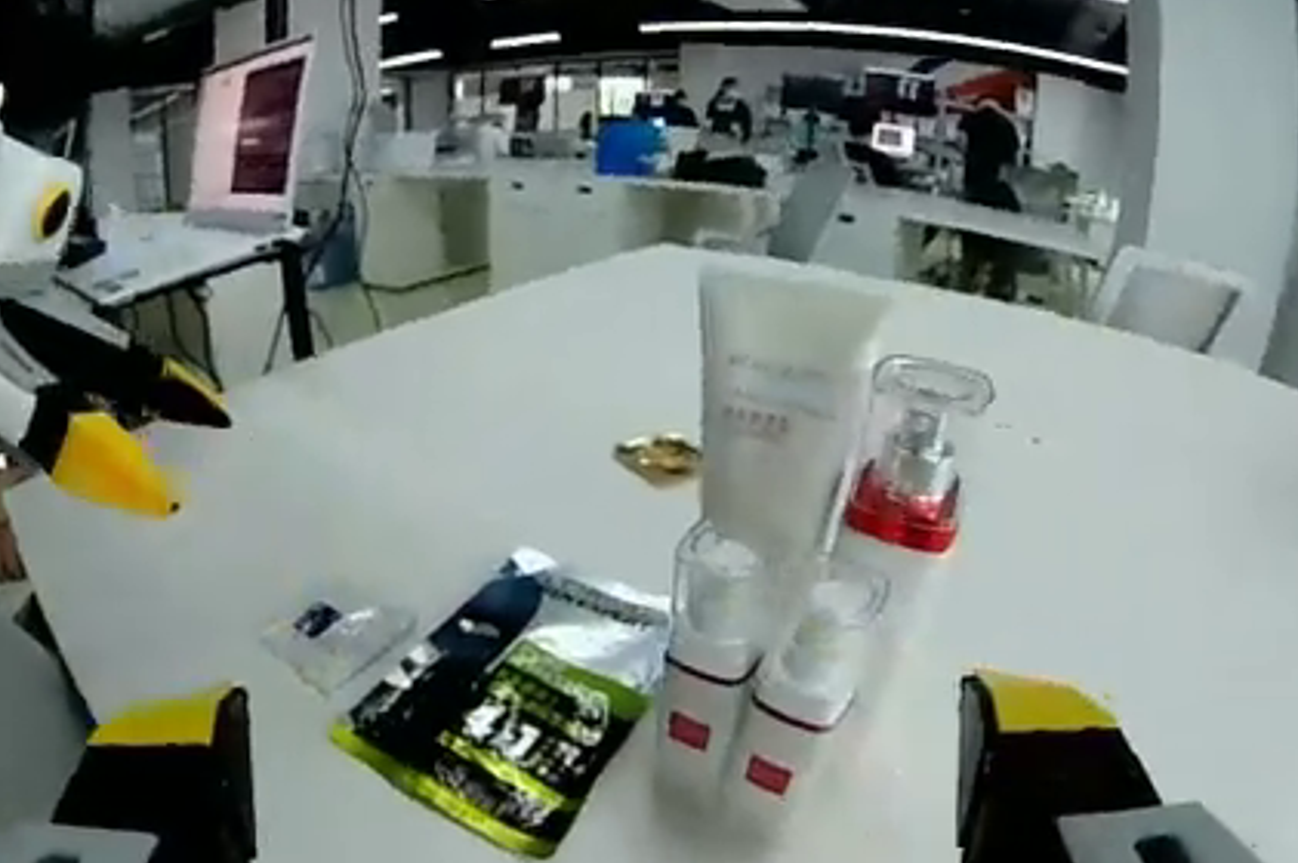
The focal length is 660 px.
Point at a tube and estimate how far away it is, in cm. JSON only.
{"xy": [790, 343], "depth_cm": 19.6}
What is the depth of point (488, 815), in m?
0.213
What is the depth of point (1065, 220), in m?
3.109
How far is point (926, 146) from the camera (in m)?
4.326
